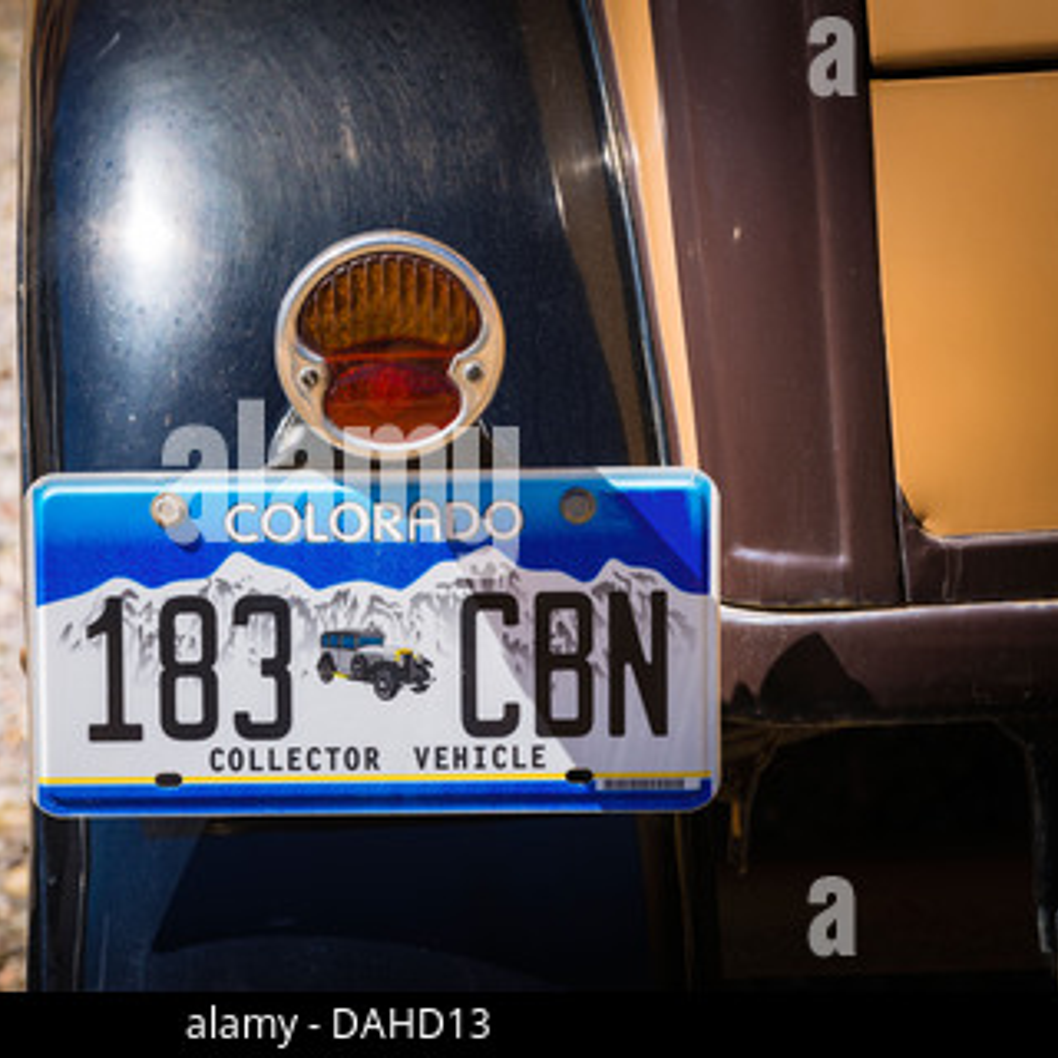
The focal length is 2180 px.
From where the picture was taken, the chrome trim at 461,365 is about thirty-eight inches away.
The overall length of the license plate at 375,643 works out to twelve inches.
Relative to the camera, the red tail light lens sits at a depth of thirty-eight inches.
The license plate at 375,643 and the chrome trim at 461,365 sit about five inches from each other.
